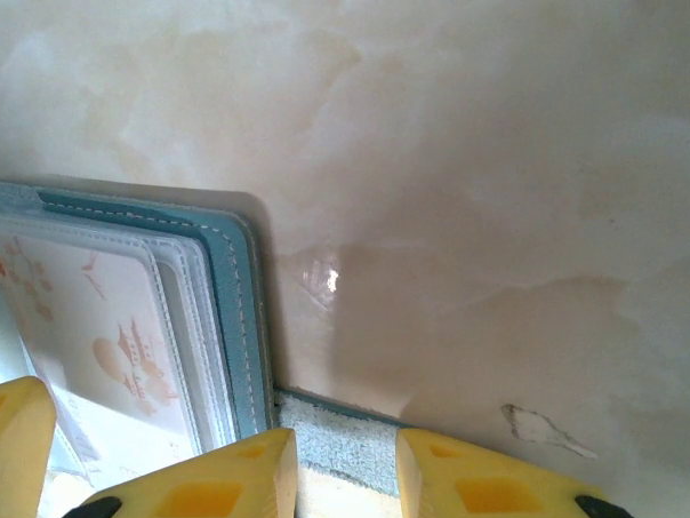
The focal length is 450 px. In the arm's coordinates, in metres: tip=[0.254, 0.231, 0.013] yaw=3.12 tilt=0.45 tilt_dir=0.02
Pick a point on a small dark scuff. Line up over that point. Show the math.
Small dark scuff: at (530, 425)
Going straight down, the gripper lands at: (357, 435)
Offset right in the image ≈ 0.033 m
Offset up in the image ≈ 0.016 m
Image right, in the arm's axes = (cos(yaw), sin(yaw)) = (cos(3.12), sin(3.12)) = (-1.000, 0.022)
Image up, in the arm's axes = (-sin(yaw), cos(yaw)) = (-0.022, -1.000)
Move = offset right · image right + offset up · image up = 0.033 · (-1.000, 0.022) + 0.016 · (-0.022, -1.000) = (-0.033, -0.015) m
Target = tip + move = (0.254, 0.231) + (-0.033, -0.015) = (0.221, 0.216) m
Distance to move = √((-0.033)² + (-0.015)²) = 0.036 m
Lined up before the move (within 0.02 m)? 0.036 ≥ 0.02, so no
